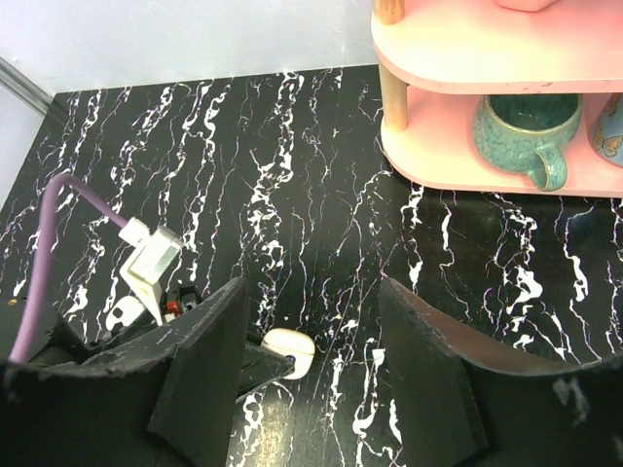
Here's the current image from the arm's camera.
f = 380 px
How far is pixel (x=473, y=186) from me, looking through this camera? About 465 millimeters.
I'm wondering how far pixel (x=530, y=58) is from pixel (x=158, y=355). About 365 millimeters.
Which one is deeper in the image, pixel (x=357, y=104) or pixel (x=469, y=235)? Pixel (x=357, y=104).
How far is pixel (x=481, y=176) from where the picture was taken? About 464 millimeters.
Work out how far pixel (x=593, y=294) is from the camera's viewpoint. About 412 millimeters.
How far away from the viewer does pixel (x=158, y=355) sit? About 76 millimeters.
